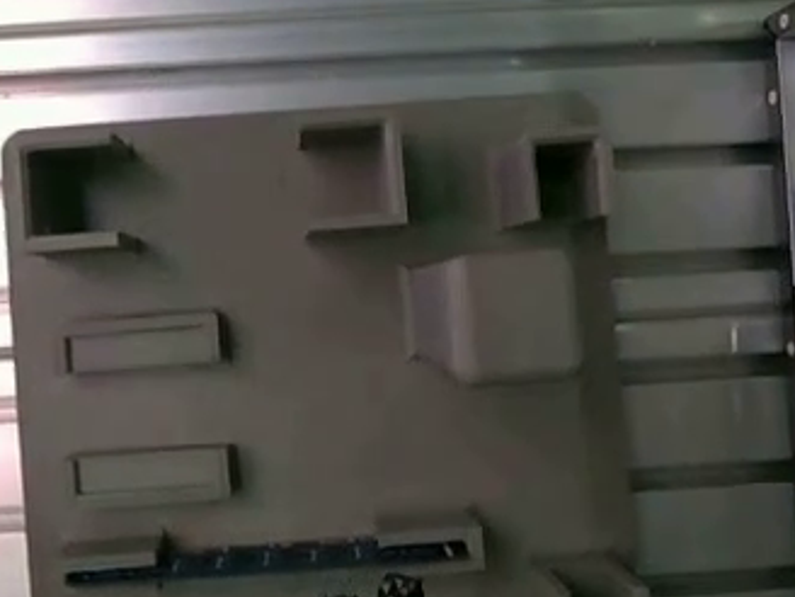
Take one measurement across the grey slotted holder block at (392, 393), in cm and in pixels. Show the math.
Real span ~ 21.6 cm
Edge pixels: (21, 421), (615, 377)
Apparent span = sqrt((615 - 21)**2 + (421 - 377)**2) = 596 px
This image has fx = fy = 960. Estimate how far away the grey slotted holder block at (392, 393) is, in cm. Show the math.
Depth = focal length * real span / apparent span = 960 * 21.6 / 596 = 34.8 cm
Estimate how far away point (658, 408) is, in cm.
35.6
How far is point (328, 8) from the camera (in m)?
0.357
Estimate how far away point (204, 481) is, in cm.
33.4
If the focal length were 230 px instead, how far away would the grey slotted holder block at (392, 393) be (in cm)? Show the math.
Depth = focal length * real span / apparent span = 230 * 21.6 / 596 = 8.3 cm
